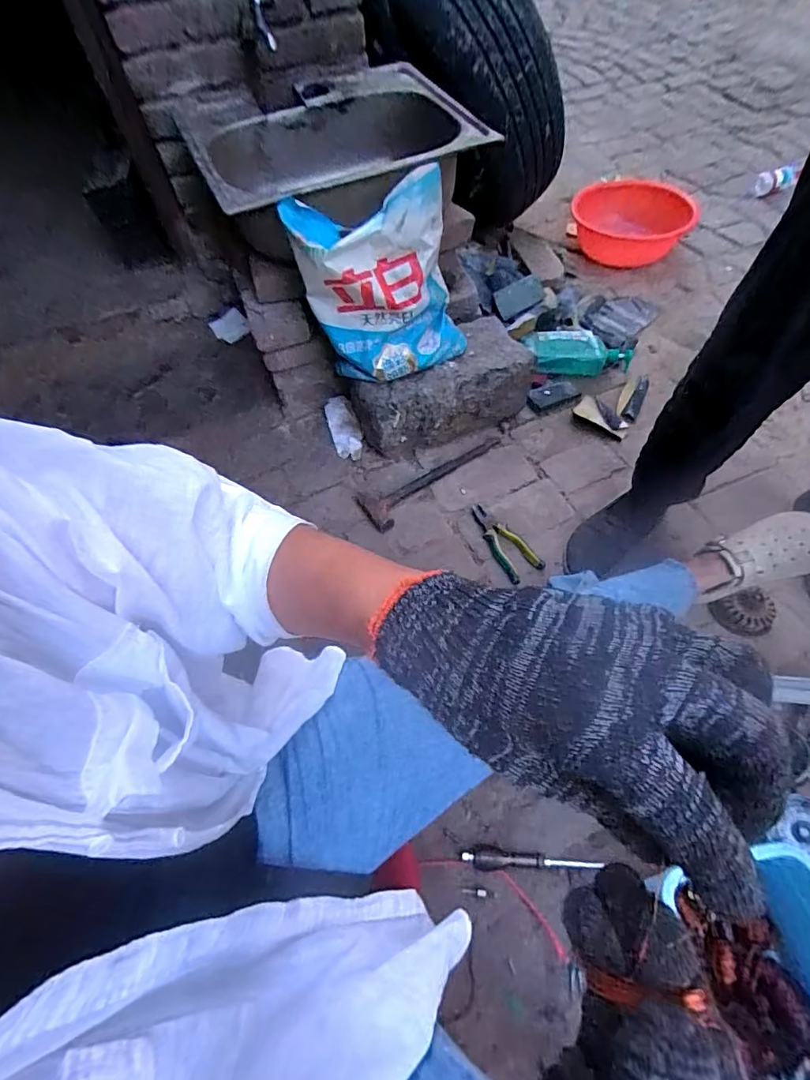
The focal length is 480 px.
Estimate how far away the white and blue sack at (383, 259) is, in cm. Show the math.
Edges: (410, 172), (454, 359)
Physical span across the view ≈ 36.2 cm
Span in pixels = √((454 - 410)² + (359 - 172)²) = 192 px
Distance from the camera = focal length · physical span / span in pixels = 480 · 36.2 / 192 = 90.5 cm
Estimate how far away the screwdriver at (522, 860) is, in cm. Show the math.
Edges: (459, 861), (602, 862)
Physical span across the view ≈ 21.0 cm
Span in pixels = √((602 - 459)² + (862 - 861)²) = 143 px
Distance from the camera = focal length · physical span / span in pixels = 480 · 21.0 / 143 = 70.5 cm
